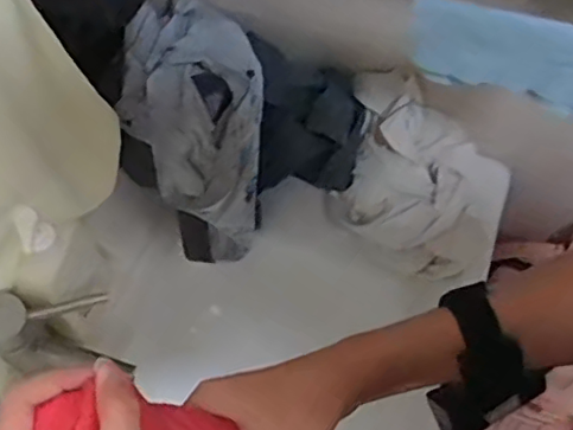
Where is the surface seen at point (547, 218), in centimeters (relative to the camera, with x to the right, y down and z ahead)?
(32.2, 0.5, 87.9)

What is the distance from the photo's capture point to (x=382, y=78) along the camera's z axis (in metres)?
0.756

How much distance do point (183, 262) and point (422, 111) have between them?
1.058ft

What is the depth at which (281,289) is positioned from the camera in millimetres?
818

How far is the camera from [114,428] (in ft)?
1.049

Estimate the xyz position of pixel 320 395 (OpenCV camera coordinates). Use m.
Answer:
(0.019, 0.101, 0.390)

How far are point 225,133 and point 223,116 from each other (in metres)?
0.018

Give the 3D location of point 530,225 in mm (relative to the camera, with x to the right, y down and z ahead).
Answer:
(310, 14, 902)

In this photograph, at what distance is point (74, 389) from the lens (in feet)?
1.106

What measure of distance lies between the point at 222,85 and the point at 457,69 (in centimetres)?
28.1

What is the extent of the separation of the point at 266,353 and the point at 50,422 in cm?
51.1

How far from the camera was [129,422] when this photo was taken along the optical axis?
0.322 metres

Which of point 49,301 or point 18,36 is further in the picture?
point 49,301

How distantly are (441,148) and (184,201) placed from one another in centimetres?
29.5

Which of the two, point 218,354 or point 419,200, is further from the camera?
point 218,354

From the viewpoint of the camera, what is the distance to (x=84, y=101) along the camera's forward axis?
0.586 meters

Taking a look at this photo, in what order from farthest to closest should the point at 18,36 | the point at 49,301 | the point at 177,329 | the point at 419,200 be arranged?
the point at 177,329
the point at 419,200
the point at 49,301
the point at 18,36

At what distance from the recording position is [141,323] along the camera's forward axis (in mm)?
818

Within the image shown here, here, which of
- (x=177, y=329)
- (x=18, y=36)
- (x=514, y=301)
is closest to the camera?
(x=514, y=301)

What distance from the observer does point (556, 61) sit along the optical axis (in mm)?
510

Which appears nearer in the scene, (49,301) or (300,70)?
(49,301)

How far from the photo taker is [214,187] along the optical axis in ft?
2.420

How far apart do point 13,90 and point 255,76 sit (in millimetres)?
314
